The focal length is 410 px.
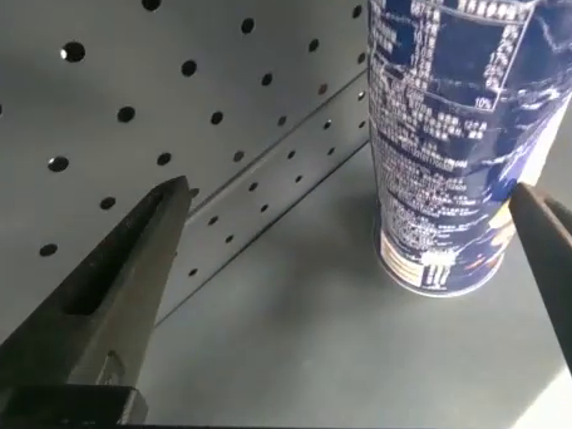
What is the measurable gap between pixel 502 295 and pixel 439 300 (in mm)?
32

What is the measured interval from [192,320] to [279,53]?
5.40 inches

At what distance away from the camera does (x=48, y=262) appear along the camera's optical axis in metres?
0.138

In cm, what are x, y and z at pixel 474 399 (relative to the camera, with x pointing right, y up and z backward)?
(8.6, -8.4, -17.8)

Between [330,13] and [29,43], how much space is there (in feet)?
0.318

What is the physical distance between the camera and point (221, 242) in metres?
0.201

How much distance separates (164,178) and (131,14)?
58 millimetres

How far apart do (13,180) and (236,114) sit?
0.071 m

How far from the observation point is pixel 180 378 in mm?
201

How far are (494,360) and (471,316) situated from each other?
0.022m

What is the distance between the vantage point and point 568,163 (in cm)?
22.6

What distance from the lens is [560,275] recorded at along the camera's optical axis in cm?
9.5

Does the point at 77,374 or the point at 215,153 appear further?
the point at 215,153

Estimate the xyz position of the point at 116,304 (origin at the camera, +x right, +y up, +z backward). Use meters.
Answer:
(-0.034, -0.018, -0.086)

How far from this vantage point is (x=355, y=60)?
6.95 inches

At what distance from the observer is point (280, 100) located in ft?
0.530

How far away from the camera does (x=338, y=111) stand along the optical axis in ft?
0.636

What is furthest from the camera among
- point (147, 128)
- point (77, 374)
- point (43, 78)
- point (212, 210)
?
point (212, 210)

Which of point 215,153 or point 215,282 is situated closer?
point 215,153

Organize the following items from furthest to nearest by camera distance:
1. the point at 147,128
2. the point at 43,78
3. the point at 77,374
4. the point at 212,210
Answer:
1. the point at 212,210
2. the point at 147,128
3. the point at 43,78
4. the point at 77,374

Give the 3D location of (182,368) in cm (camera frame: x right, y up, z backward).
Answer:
(-5.0, -7.5, -20.2)

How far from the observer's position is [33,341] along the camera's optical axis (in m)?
0.076

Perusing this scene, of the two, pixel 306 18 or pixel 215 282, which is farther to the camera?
pixel 215 282
